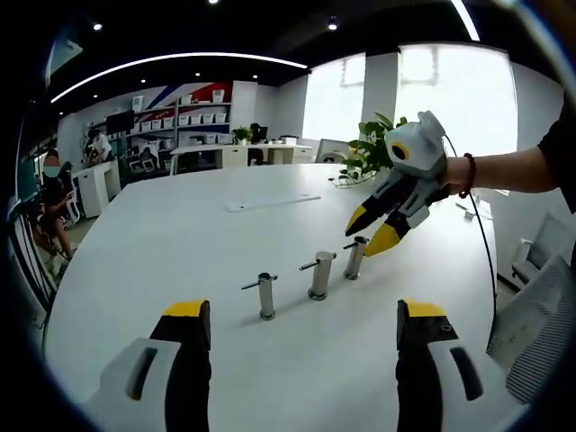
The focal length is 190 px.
Question: How far does the camera sit from pixel (330, 247), in feet? Tell me briefly.
Answer: About 1.2 ft.

Question: How far does the camera sit from pixel (356, 130), in feet? Tell me briefly.
Answer: About 9.8 ft.

Question: How far does the camera sit from pixel (337, 76), in feet? Tell me briefly.
Answer: About 9.9 ft.

Question: How far does the camera sit from pixel (453, 294), in feet? Tell me briefly.
Answer: About 0.8 ft.

Question: How far does the camera sit from pixel (216, 367), in feet? Tell me briefly.
Answer: About 0.4 ft.

Question: How far does the camera sit from pixel (185, 160), in feet? Tell me briefly.
Answer: About 10.9 ft.

Question: Distance from camera to pixel (225, 137): does it exceed 6.4 ft? Reply YES or NO.
Answer: YES

Question: What is the direct line distance between pixel (453, 294) and pixel (225, 137), in feet? Tell me briefly.
Answer: Estimated: 17.8 ft.

